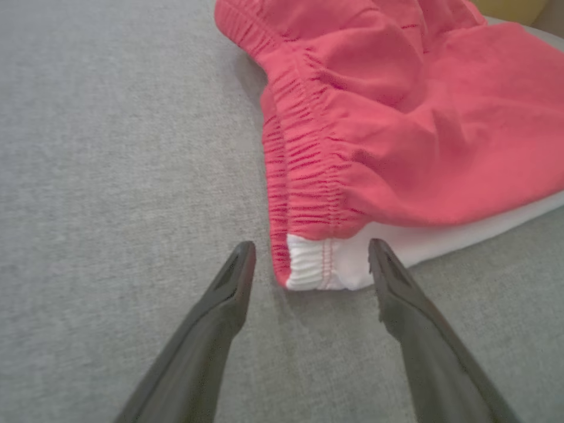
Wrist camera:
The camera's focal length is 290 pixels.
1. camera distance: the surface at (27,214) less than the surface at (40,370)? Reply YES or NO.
NO.
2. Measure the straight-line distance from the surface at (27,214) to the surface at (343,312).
0.132m.
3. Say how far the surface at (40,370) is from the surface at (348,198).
0.117m.
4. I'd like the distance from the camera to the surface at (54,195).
0.125m.
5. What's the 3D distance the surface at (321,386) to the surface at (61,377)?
0.087m.
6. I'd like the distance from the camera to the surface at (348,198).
0.102m.
